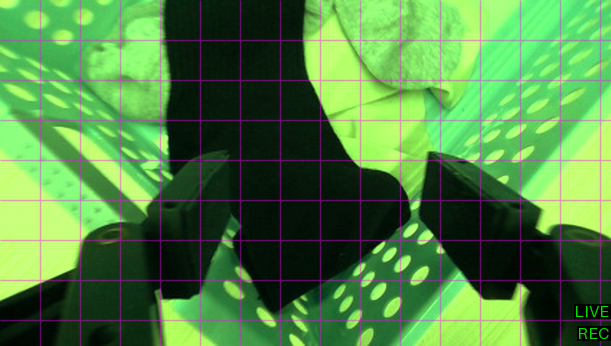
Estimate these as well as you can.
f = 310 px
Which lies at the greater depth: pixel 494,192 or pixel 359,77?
Pixel 359,77
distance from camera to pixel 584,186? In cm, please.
19.1 cm
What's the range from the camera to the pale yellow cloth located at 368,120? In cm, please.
17.9 cm
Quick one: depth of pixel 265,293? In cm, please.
12.7 cm
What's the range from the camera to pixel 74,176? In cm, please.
9.8 cm
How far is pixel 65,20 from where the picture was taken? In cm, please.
15.6 cm
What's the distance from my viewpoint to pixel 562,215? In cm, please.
18.9 cm
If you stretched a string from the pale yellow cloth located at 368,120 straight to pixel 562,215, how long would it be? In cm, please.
13.4 cm
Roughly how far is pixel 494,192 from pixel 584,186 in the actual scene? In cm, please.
16.9 cm
